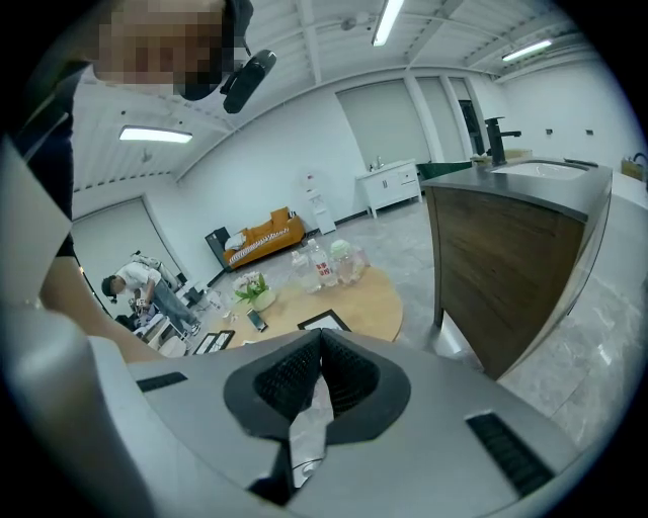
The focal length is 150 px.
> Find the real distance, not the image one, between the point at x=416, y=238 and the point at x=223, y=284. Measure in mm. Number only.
3511
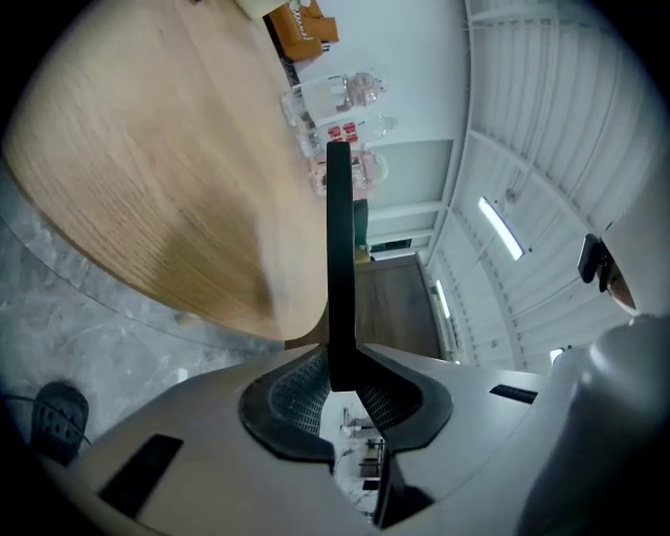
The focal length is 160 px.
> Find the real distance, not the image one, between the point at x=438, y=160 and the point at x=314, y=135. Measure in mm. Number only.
3650
